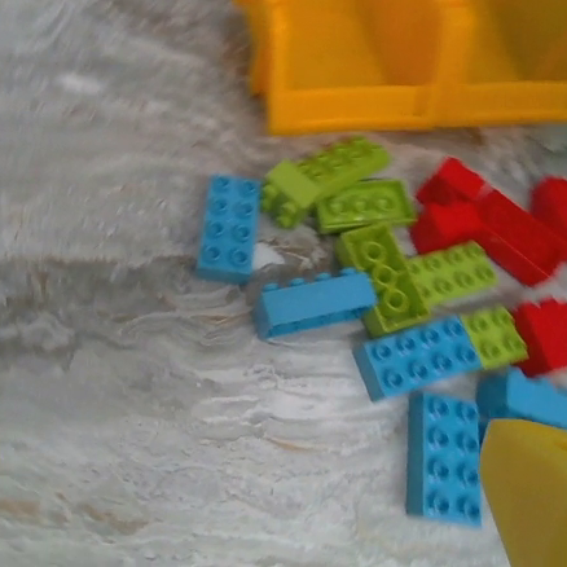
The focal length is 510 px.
Viewed upside down, would the lime green brick at (499, 343) look higher in the photo than the light blue brick at (231, 214)?
Options: yes | no
yes
Moving sideways, through which edge could the lime green brick at (499, 343) leave the frame only after the longer trip: left or right?
Options: left | right
left
In a left-right mirrored copy of the photo, which side of the lime green brick at (499, 343) is the light blue brick at (231, 214) on, right or left?
Options: right | left
right
